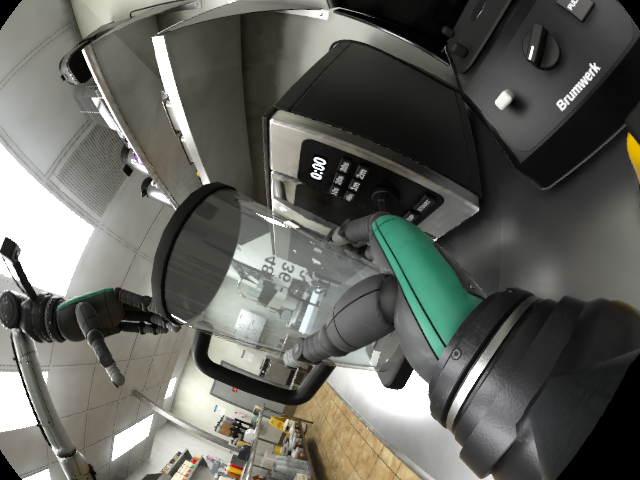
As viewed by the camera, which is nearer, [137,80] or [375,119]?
[375,119]

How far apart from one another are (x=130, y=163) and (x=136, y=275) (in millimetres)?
1388

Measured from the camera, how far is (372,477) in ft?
3.417

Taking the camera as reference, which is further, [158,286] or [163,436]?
[163,436]

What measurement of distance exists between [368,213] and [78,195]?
1.671 m

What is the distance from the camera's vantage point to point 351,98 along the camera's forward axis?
0.268 meters

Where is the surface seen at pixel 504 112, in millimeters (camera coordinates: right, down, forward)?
(157, -108, 130)

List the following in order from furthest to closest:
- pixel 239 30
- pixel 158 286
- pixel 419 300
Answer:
pixel 239 30 > pixel 158 286 > pixel 419 300

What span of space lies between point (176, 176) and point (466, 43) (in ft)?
4.116

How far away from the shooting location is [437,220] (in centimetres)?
28.5

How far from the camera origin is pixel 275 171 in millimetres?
322

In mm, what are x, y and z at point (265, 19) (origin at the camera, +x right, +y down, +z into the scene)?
(-146, -591, 404)

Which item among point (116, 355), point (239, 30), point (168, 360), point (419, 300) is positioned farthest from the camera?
point (168, 360)

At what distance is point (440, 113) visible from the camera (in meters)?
0.301

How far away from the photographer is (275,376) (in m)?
4.269

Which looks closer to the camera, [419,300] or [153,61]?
[419,300]

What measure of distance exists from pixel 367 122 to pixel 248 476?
226.8 centimetres

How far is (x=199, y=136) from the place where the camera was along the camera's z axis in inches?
22.09

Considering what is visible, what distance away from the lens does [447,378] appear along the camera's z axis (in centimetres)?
5.2

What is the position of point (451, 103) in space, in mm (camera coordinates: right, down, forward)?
(245, -254, 329)

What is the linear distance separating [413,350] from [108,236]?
202.5cm

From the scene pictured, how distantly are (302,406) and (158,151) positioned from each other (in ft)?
17.171

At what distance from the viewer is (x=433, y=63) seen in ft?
1.309
